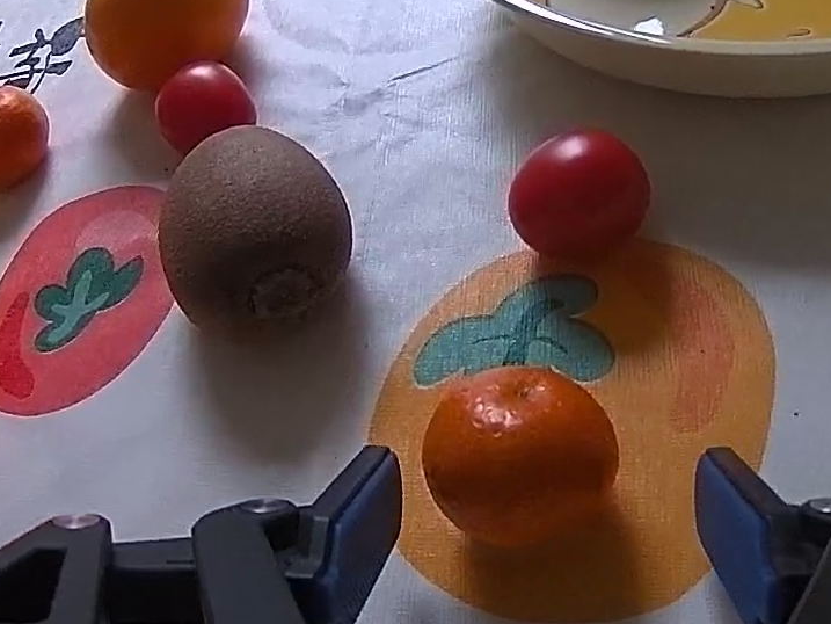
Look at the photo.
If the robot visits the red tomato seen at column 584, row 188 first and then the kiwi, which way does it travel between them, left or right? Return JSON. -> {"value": "left"}
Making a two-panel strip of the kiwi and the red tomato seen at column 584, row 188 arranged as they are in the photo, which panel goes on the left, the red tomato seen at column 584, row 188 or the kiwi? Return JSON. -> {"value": "the kiwi"}
